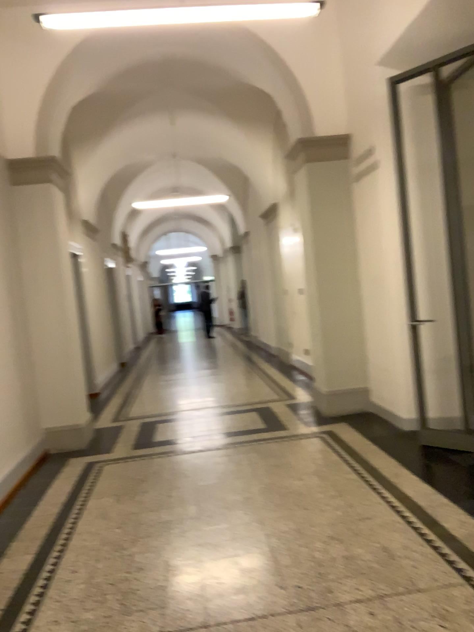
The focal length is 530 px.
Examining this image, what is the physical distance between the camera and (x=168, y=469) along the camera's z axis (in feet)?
15.1

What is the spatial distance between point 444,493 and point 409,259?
1944 mm

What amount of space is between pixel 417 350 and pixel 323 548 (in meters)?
2.25

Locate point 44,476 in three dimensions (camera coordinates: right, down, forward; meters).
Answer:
(-1.68, 1.41, 4.63)

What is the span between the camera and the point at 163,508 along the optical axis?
373 centimetres

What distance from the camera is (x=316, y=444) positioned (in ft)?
16.0

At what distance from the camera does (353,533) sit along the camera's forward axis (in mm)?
3074

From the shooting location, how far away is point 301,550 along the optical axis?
2926 millimetres

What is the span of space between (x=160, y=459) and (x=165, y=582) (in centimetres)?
217

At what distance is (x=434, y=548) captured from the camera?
2.83 m

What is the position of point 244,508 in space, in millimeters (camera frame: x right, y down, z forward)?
(43, 1310, 3588)

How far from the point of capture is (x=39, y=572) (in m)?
2.98

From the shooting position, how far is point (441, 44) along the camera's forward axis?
403 cm

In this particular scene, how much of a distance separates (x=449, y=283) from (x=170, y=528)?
3066 mm

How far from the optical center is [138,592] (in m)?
2.67

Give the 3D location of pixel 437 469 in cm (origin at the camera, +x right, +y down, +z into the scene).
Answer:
(147, 115, 394)
